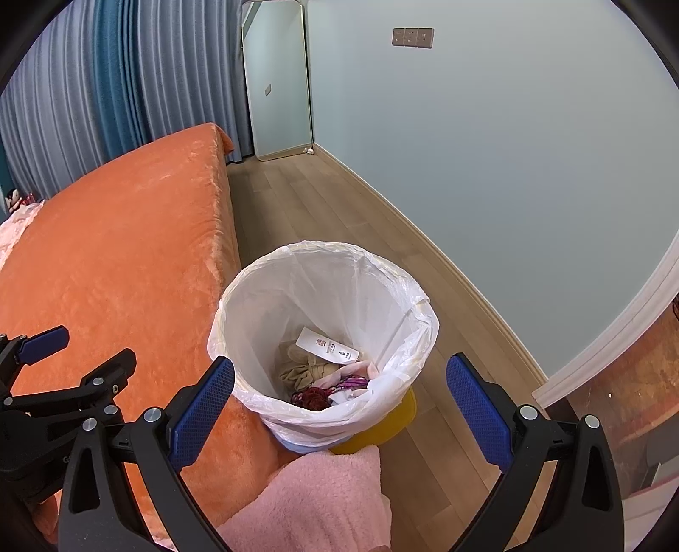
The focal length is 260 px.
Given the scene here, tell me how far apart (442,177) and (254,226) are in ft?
2.994

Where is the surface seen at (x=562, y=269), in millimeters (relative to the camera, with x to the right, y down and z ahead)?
(636, -47, 556)

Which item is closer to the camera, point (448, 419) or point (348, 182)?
point (448, 419)

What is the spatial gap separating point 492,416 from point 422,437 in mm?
723

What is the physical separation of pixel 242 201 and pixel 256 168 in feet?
1.676

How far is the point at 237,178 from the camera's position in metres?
1.666

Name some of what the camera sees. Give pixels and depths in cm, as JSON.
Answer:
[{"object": "folded pink fleece cloth", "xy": [323, 497], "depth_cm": 18.1}, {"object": "pale wooden floor", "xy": [306, 204], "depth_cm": 140.9}, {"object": "thin white plastic bag", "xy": [323, 263], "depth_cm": 38.7}, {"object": "white printed paper slip", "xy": [327, 345], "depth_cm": 44.9}, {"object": "crumpled beige wad", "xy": [304, 370], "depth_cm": 44.5}]

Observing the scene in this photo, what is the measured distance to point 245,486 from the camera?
0.196 meters

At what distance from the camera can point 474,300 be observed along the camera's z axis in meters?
0.924

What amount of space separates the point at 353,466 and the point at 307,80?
2.313 meters

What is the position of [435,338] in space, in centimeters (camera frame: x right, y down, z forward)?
(10.2, 5.7, 26.9)

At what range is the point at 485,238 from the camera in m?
0.814

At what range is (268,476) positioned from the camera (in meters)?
0.225

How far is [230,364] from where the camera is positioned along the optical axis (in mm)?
103

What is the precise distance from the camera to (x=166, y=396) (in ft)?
0.787

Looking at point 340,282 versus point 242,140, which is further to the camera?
point 242,140

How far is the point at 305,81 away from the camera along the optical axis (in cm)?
162.4

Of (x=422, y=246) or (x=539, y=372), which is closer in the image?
(x=539, y=372)
